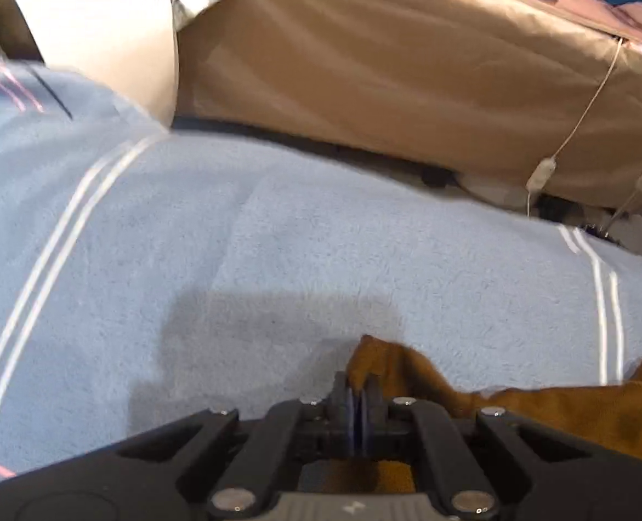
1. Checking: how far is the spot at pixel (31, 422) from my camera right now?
About 11.5 centimetres
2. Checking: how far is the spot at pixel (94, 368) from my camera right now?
About 13.0 centimetres
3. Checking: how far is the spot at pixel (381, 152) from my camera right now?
About 78.3 centimetres
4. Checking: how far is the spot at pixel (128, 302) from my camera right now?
About 14.5 centimetres
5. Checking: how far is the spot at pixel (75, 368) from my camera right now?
About 12.9 centimetres
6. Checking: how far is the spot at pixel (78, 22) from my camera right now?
About 38.0 centimetres
